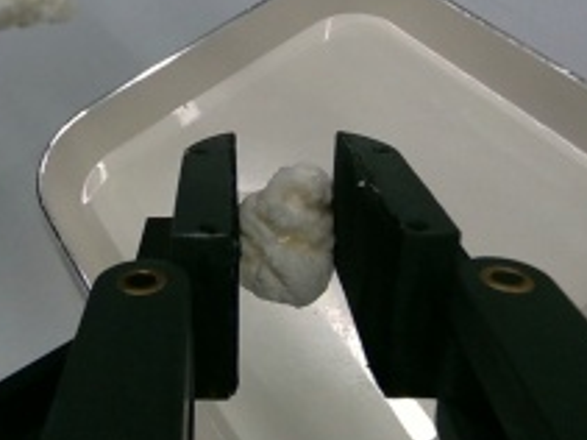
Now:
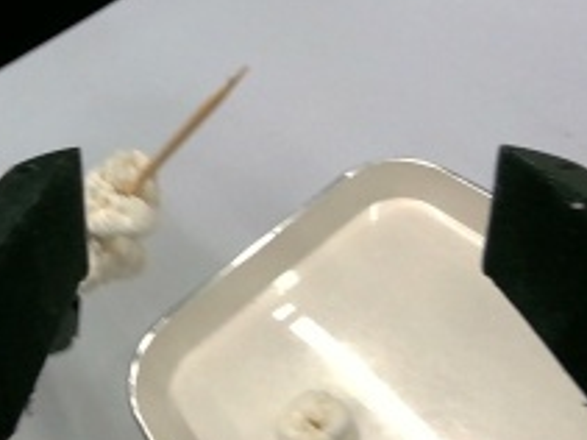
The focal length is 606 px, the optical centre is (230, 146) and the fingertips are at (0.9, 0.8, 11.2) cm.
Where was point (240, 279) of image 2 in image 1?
[167, 83]
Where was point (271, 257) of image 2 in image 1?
[203, 64]
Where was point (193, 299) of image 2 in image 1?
[115, 94]
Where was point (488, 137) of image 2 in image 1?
out of view
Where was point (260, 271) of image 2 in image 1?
[190, 78]
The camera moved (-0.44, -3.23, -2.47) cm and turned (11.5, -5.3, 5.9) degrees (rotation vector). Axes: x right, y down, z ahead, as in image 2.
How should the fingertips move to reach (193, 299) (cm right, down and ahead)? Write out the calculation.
In image 1: (115, 94)
Lens distortion: small
With the camera's turn undone = (115, 94) rotated by (-11.5, 5.3, -5.9) degrees = (173, 225)
Parallax in y = 225 - 299 = -74 px
Pixels from centre = 225 - 146 = 79 px
Depth = (focal length × move down - pixels from centre × move ahead) / parallax = (606 × (-3.23) - 79 × (-2.47)) / (-74) = (-1957.38 - (-195.13)) / (-74) = -1762.25 / (-74) = 23.8 cm
Right of the camera = (x - centre x) × depth / focal length = (193 - 230) × 23.8 / 606 = -1.5 cm
Down from the camera = (y - centre y) × depth / focal length = (299 - 146) × 23.8 / 606 = 6.0 cm
From the fingertips = (right, down, depth) - fingertips = (-1.5, 6.0, 23.8) - (0.9, 0.8, 11.2) = (-2.4, 5.2, 12.6) cm
Would the fingertips close on that exact spot? no
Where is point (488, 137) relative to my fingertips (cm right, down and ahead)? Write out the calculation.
In image 1: out of view, so can't triangulate
Depth ≈ 27.3 cm
Right of the camera = (x - centre x) × depth / focal length = (488 - 230) × 27.3 / 606 = 11.6 cm
Down from the camera = (y - centre y) × depth / focal length = (137 - 146) × 27.3 / 606 = -0.4 cm
From the fingertips = (right, down, depth) - fingertips = (11.6, -0.4, 27.3) - (0.9, 0.8, 11.2) = (10.7, -1.2, 16.1) cm
Would the fingertips close on that exact spot? no
